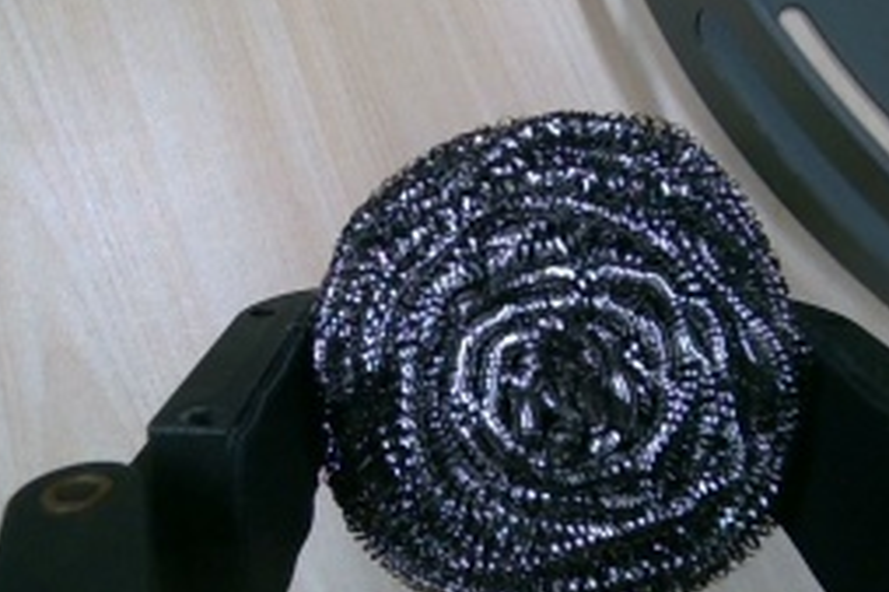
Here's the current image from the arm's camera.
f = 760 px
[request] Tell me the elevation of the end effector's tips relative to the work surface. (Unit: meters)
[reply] 0.067
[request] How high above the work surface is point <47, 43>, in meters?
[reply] 0.000
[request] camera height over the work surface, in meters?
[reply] 0.179
